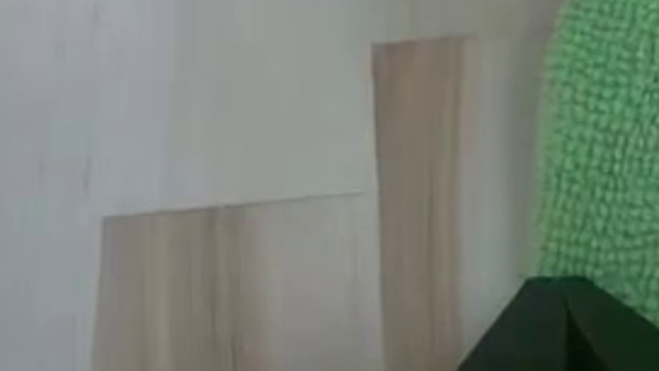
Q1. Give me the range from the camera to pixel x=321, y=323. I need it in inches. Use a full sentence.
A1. Relative to the camera, pixel x=321, y=323 sits at a depth of 4.5 inches.

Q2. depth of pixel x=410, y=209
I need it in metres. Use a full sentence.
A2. The range from the camera to pixel x=410, y=209 is 0.118 metres.

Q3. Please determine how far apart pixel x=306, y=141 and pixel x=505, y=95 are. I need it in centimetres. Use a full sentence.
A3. Between pixel x=306, y=141 and pixel x=505, y=95, the distance is 3.2 centimetres.

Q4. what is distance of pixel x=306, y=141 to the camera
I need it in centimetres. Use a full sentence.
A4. From the lens, pixel x=306, y=141 is about 12.5 centimetres away.

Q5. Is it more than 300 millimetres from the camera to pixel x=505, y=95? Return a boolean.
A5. False

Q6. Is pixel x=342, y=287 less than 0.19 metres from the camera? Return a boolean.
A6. True

